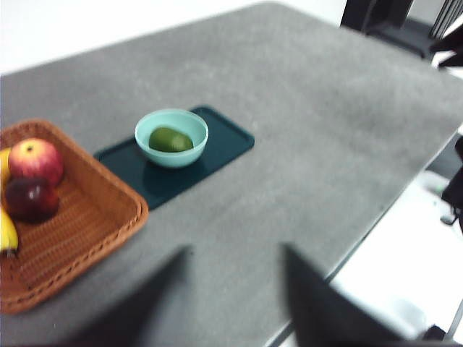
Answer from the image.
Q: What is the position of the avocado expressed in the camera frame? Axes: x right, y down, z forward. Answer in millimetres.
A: (-110, -57, 552)
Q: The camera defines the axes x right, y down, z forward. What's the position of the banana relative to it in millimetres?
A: (-287, 73, 413)
